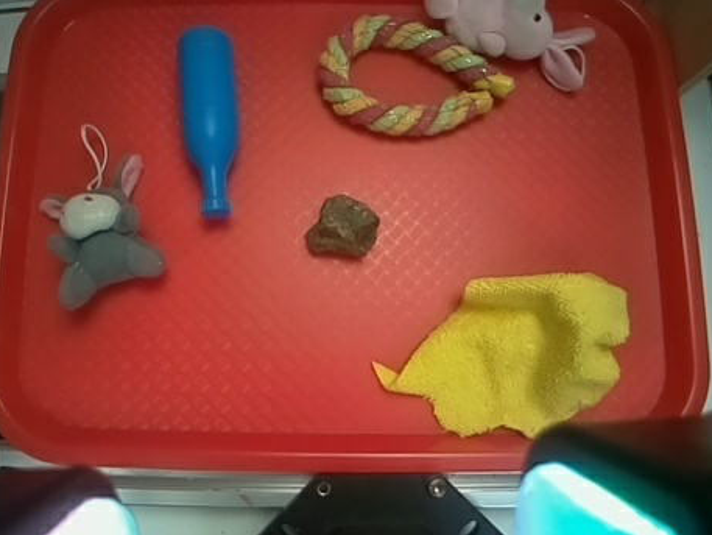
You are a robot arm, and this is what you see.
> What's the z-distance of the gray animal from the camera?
roughly 26.6 cm
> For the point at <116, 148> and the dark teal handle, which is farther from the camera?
not in the image
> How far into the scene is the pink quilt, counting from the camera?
not in frame
